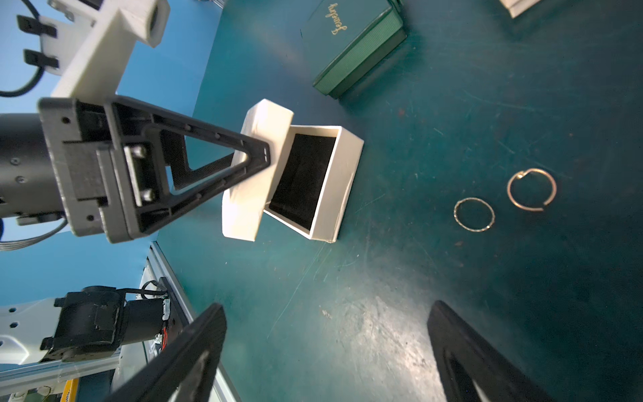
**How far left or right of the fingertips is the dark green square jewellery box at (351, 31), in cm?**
1.9 to the right

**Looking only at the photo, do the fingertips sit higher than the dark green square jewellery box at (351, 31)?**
no

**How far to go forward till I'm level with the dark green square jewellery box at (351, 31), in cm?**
16.2

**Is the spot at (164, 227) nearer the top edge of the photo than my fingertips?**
yes

